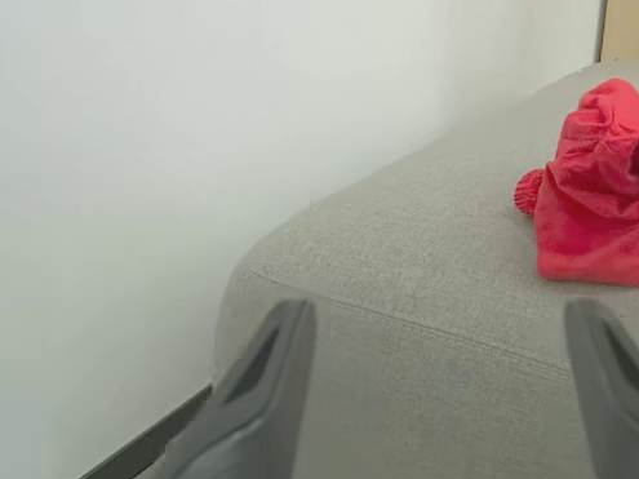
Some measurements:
Input: farther from camera: the point at (x=266, y=260) than the point at (x=541, y=274)? True or false?
Output: true
Input: Judging by depth only, is the seat at (x=455, y=363) nearer to the viewer than the point at (x=13, y=380)? True or false?
Output: true
Input: At what distance from the camera does the point at (x=329, y=347) appear?
Output: 0.446m from the camera.
Input: How far is the point at (x=611, y=124) from where the picture was taken?
Output: I'd say 0.357m.
Input: Camera-to-point at (x=612, y=349) range?
Output: 0.085m.
Input: is the camera less than 2m away from the point at (x=446, y=72)
True or false?
Output: true
